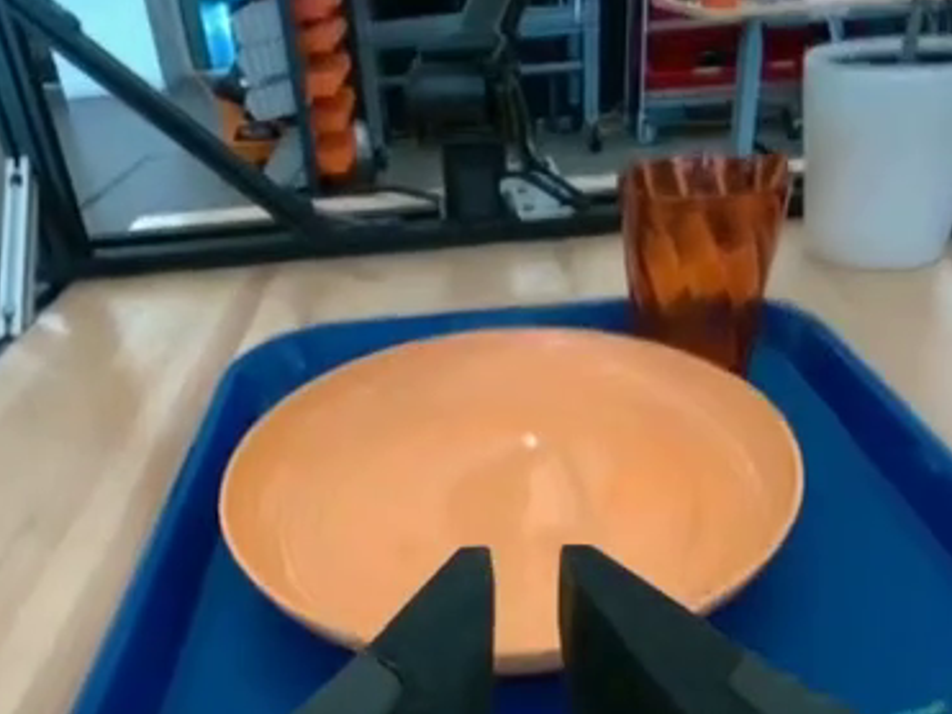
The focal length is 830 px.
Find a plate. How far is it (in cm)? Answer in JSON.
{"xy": [514, 494], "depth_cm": 38.8}
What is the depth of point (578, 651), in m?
0.092
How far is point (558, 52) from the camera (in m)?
4.001
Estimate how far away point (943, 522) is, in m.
0.342
